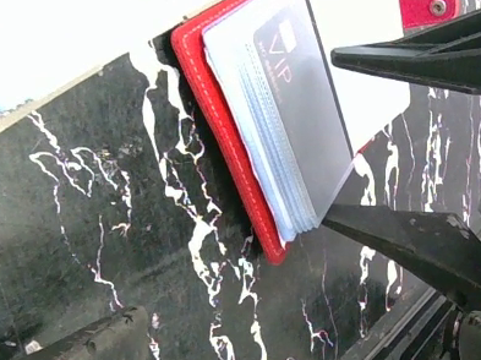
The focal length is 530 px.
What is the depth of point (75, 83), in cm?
15.2
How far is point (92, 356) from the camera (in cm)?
11.3
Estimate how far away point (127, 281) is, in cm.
17.8
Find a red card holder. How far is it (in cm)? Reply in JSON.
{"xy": [187, 36], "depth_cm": 18.5}
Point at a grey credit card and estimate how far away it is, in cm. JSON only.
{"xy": [288, 45], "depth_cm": 21.8}
